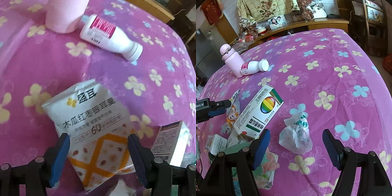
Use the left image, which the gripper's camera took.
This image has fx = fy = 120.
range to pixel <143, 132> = 0.182 meters
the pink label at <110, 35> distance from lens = 0.180 meters
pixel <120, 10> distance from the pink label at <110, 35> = 0.240 meters
